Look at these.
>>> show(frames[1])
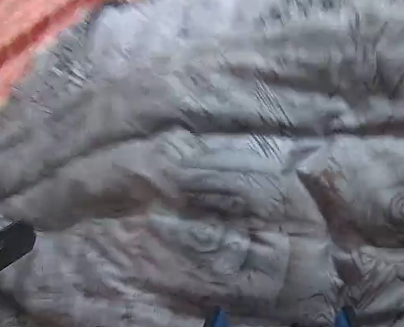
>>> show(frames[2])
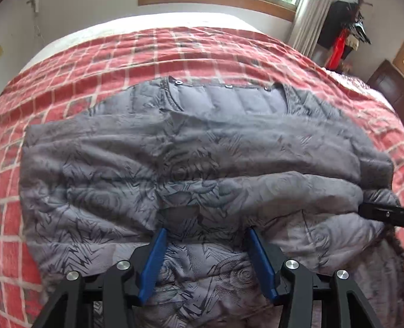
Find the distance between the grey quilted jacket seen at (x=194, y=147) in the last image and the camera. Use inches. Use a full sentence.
The grey quilted jacket seen at (x=194, y=147) in the last image appears at a camera distance of 5.3 in.
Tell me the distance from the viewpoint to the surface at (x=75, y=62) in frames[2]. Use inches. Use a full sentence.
The camera sees the surface at (x=75, y=62) in frames[2] at a depth of 12.0 in.
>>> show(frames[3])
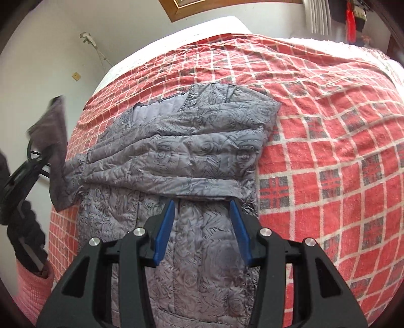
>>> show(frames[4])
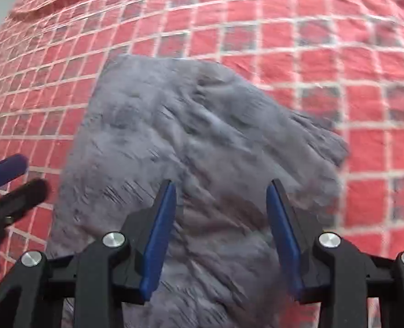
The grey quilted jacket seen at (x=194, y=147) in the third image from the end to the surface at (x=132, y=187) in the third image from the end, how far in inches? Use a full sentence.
Measured point to point, the grey quilted jacket seen at (x=194, y=147) in the third image from the end and the surface at (x=132, y=187) in the third image from the end are 2.2 in apart.
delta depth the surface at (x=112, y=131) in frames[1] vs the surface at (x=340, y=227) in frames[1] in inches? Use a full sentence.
How much farther the surface at (x=112, y=131) in frames[1] is than the surface at (x=340, y=227) in frames[1] from the camera: 2.5 in.
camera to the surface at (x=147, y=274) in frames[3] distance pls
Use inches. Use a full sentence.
The z-distance from the camera to the surface at (x=147, y=274) in frames[3] is 7.2 in.
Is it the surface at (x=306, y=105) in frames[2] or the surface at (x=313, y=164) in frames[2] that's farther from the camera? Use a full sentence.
Of the surface at (x=306, y=105) in frames[2] and the surface at (x=313, y=164) in frames[2], the one sitting further away is the surface at (x=306, y=105) in frames[2].
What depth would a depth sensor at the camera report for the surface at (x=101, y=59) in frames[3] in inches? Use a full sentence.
The surface at (x=101, y=59) in frames[3] sits 46.3 in from the camera.
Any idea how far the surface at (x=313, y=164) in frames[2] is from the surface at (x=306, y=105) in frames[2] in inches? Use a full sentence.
The distance of the surface at (x=313, y=164) in frames[2] from the surface at (x=306, y=105) in frames[2] is about 5.6 in.
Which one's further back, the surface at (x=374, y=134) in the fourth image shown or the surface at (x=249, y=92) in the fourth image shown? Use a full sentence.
Between the surface at (x=374, y=134) in the fourth image shown and the surface at (x=249, y=92) in the fourth image shown, the object deeper in the scene is the surface at (x=374, y=134) in the fourth image shown.
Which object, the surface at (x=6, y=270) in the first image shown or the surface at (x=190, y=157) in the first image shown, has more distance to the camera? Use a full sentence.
When the surface at (x=6, y=270) in the first image shown and the surface at (x=190, y=157) in the first image shown are compared by camera distance, the farther is the surface at (x=6, y=270) in the first image shown.
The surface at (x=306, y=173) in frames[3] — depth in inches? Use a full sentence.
Looking through the camera, the surface at (x=306, y=173) in frames[3] is about 7.3 in away.
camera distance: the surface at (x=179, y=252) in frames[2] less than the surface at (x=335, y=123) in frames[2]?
yes
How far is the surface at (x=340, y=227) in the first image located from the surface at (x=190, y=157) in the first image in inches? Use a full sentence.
Measured point to point, the surface at (x=340, y=227) in the first image and the surface at (x=190, y=157) in the first image are 2.4 in apart.
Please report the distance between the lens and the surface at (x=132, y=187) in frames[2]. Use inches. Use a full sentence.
The camera is separated from the surface at (x=132, y=187) in frames[2] by 5.0 in.
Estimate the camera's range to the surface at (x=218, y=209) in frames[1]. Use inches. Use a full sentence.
The camera sees the surface at (x=218, y=209) in frames[1] at a depth of 5.1 in.
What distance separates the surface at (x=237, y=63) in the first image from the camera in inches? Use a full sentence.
The camera is separated from the surface at (x=237, y=63) in the first image by 6.0 in.
